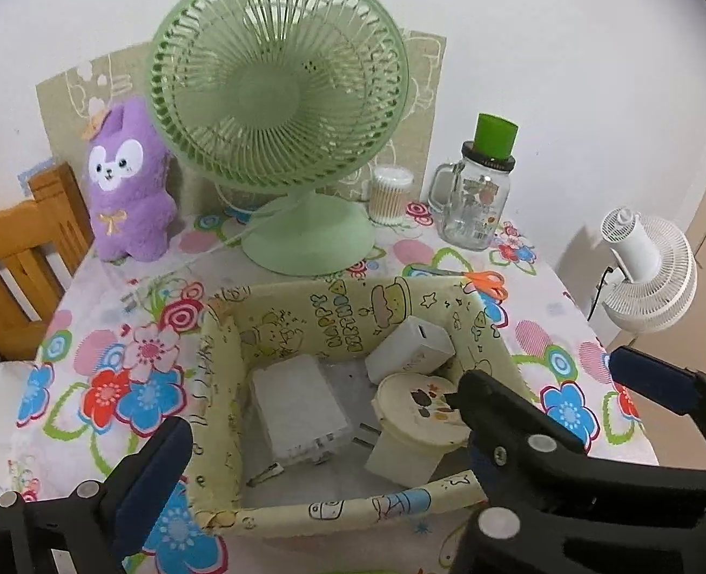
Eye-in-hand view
[INFO] closest between pixel (67,241) and pixel (332,155): pixel (332,155)
[INFO] pixel (533,307) depth: 37.7 cm
[INFO] pixel (599,401) camera distance: 28.1 cm
[INFO] depth to pixel (499,63): 39.6 cm
[INFO] farthest of pixel (60,345) and pixel (432,234): pixel (432,234)
[INFO] real distance pixel (499,63) to pixel (432,234): 31.0 cm
